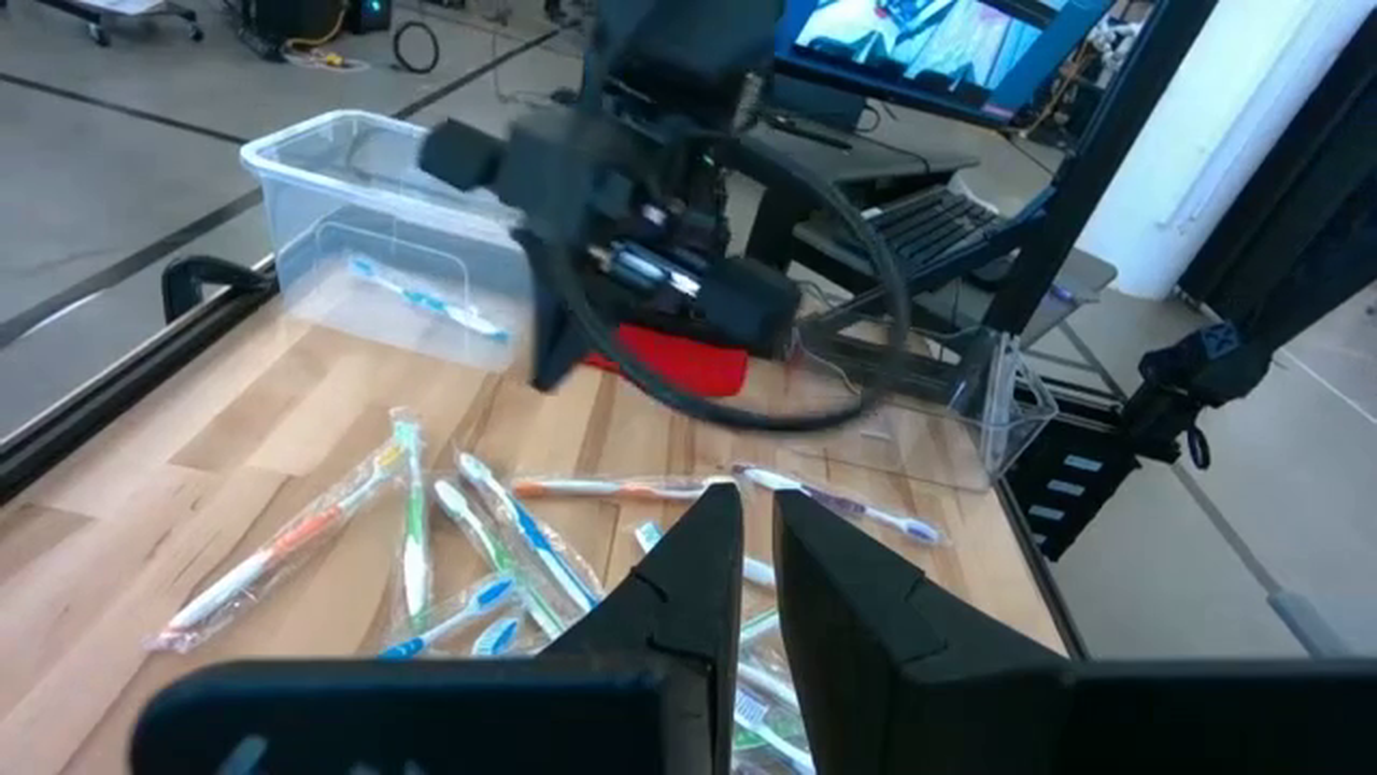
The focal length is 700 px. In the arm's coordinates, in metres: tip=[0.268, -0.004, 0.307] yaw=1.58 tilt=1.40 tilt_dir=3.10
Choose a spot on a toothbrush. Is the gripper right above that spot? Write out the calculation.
Toothbrush: pixel (495, 590)
Where the gripper would land: below the picture
Error right in the picture ≈ -0.064 m
Error up in the picture ≈ 0.228 m
Picture right, in the arm's axes = (cos(yaw), sin(yaw)) = (cos(1.58), sin(1.58)) = (-0.009, 1.000)
Picture up, in the arm's axes = (-sin(yaw), cos(yaw)) = (-1.000, -0.009)
Move = error right × picture right + error up × picture up = -0.064 × (-0.009, 1.000) + 0.228 × (-1.000, -0.009) = (-0.227, -0.066) m
Goal = tip + move = (0.268, -0.004) + (-0.227, -0.066) = (0.041, -0.070) m
Distance to move = √((-0.227)² + (-0.066)²) = 0.236 m
Lined up (within 0.02 m)? 0.236 ≥ 0.02, so no
